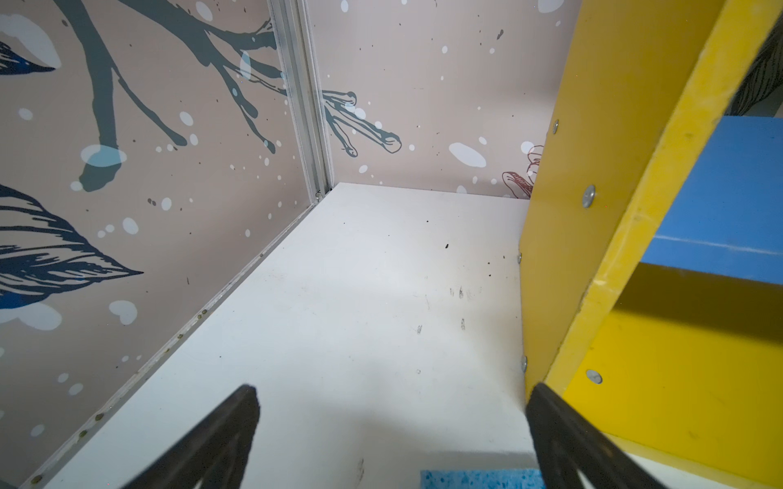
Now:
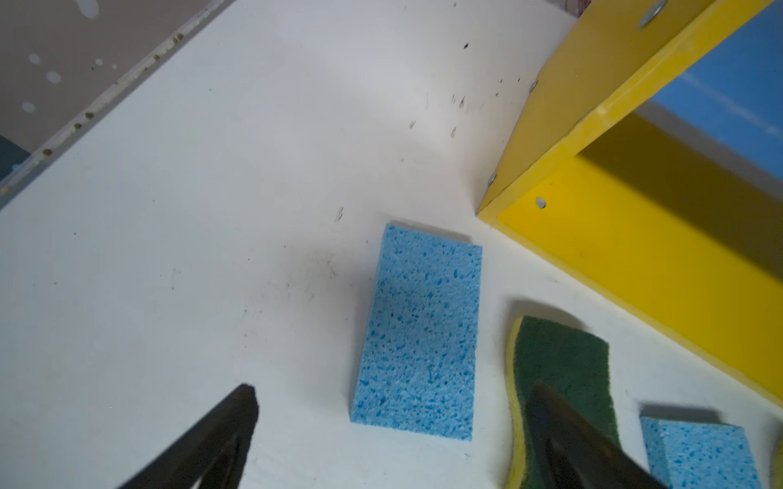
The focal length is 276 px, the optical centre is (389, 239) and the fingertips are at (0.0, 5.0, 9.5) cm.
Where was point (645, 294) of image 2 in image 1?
out of view
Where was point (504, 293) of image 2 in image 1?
out of view
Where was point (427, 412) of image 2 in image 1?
out of view
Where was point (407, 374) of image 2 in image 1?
out of view
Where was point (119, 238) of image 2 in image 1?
out of view
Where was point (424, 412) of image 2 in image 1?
out of view
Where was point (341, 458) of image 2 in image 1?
out of view
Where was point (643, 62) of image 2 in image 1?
[610, 237]
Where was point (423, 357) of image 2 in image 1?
out of view
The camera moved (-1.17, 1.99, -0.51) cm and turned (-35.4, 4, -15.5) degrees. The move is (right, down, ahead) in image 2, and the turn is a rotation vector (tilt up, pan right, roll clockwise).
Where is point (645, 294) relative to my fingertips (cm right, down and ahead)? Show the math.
In image 1: out of view, so can't triangulate
Depth by eye ~ 22.8 cm
Right of the camera ~ 21.2 cm
Down from the camera ~ 4.3 cm
From the fingertips = (right, down, depth) - fingertips = (21.2, 4.3, 22.8) - (0.0, 5.0, 9.5) = (21.2, -0.7, 13.3) cm
Would closing now pinch that exact spot? no
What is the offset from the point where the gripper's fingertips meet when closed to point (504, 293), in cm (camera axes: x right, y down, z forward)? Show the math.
In image 1: out of view, so can't triangulate
Depth by eye ~ 22.0 cm
Right of the camera ~ 9.1 cm
Down from the camera ~ 4.1 cm
From the fingertips = (right, down, depth) - fingertips = (9.1, 4.1, 22.0) - (0.0, 5.0, 9.5) = (9.1, -0.9, 12.5) cm
Would closing now pinch that exact spot? no
